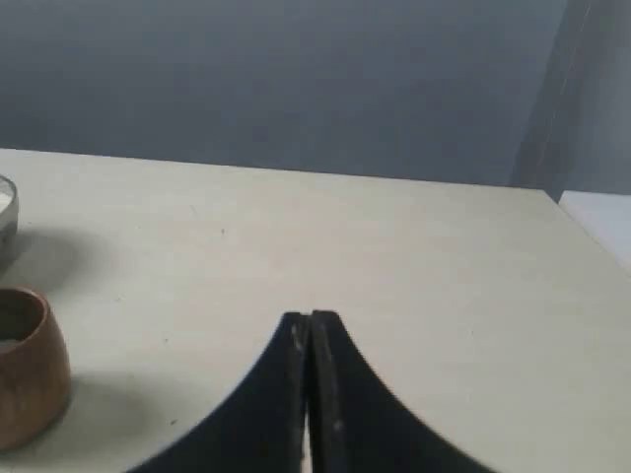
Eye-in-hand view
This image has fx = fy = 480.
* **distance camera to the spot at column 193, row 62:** 84.8 centimeters
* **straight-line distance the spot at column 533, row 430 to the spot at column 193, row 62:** 74.9 centimeters
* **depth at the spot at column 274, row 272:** 47.6 centimeters
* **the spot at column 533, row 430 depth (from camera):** 34.1 centimeters
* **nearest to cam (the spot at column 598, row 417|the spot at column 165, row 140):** the spot at column 598, row 417
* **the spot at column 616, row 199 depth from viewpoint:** 67.3 centimeters
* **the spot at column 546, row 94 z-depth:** 92.8 centimeters
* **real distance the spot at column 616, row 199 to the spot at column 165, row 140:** 74.0 centimeters
